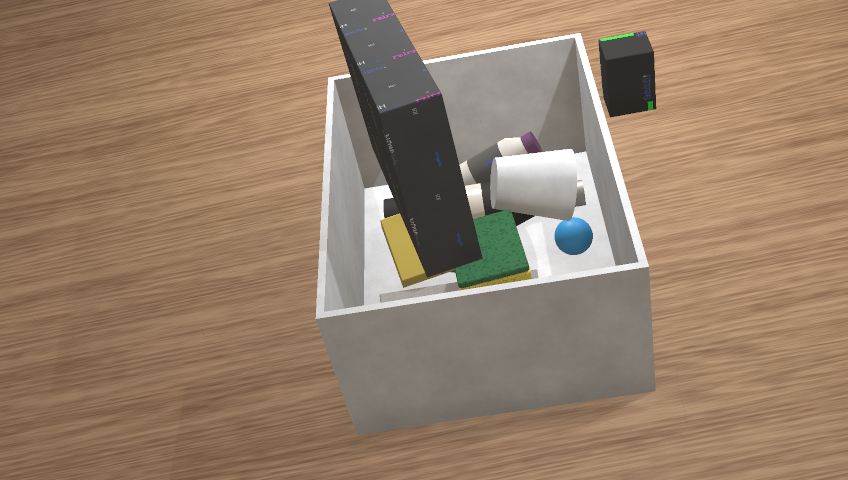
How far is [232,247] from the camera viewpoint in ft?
4.34

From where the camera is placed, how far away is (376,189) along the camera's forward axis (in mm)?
1354

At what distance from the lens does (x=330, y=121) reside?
3.895 feet

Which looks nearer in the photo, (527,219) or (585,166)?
(527,219)

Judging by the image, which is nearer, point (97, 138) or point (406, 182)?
point (406, 182)

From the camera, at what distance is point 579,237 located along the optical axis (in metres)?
1.17

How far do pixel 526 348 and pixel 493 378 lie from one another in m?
0.05

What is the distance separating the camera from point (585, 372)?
1.02 m

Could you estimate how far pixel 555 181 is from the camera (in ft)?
3.53

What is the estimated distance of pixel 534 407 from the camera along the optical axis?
105.0 centimetres

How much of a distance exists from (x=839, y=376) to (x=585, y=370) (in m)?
0.24

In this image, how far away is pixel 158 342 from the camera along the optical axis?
1.22m

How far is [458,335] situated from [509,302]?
0.06 meters

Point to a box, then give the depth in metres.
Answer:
(408, 133), 0.940 metres

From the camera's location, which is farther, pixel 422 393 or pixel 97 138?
pixel 97 138

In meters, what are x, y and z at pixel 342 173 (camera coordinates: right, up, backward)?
(-0.092, 0.075, -1.199)

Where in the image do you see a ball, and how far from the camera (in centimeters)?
[573, 236], 117.1 centimeters

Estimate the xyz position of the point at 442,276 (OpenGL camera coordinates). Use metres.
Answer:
(0.021, -0.042, -1.212)

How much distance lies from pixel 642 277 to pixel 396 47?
31.9 centimetres
